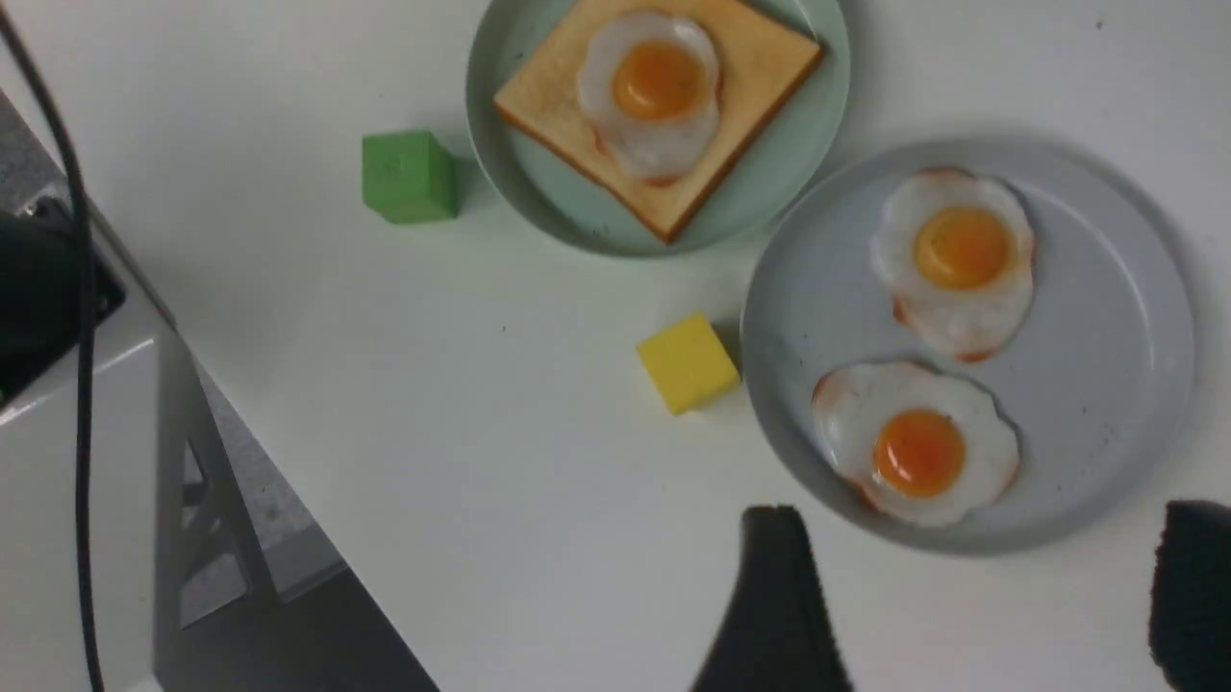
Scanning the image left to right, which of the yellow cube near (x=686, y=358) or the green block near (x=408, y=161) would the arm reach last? the yellow cube
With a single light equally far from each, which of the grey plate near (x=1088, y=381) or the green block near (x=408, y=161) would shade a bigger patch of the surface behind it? the grey plate
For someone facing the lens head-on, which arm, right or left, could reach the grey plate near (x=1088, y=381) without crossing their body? left
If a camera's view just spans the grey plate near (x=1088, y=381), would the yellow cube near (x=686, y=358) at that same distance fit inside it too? yes
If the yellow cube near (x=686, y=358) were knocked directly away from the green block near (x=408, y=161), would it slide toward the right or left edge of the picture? right
